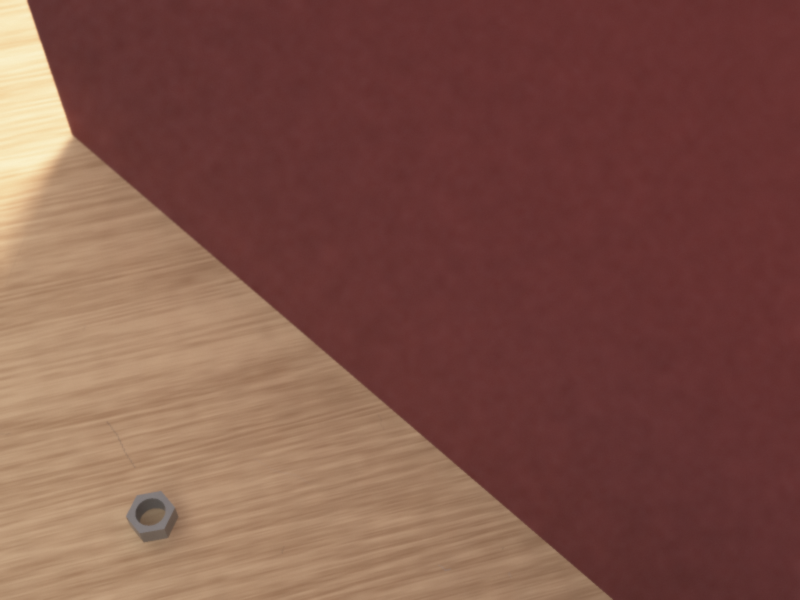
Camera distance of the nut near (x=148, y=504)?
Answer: Approx. 11.0 in
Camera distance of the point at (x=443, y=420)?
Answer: Approx. 10.9 in
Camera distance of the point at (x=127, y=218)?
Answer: Approx. 13.1 in
